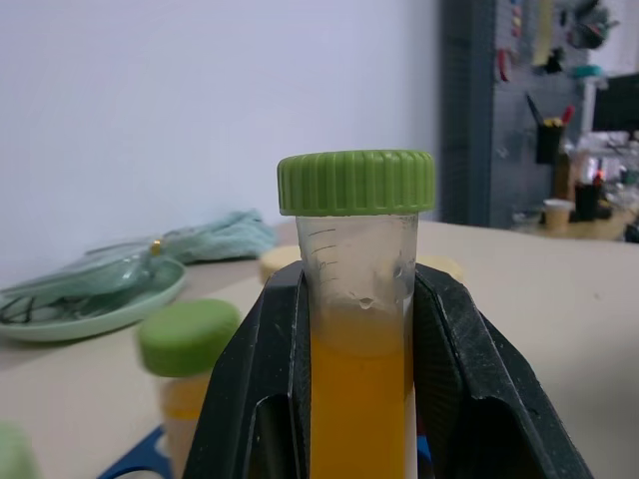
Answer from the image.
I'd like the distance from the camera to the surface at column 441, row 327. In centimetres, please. 6.8
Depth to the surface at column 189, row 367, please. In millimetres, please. 123
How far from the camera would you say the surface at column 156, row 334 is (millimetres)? 124
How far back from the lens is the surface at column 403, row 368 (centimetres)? 8.2
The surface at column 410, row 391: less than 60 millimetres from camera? no
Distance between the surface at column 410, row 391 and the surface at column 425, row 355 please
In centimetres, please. 1.5
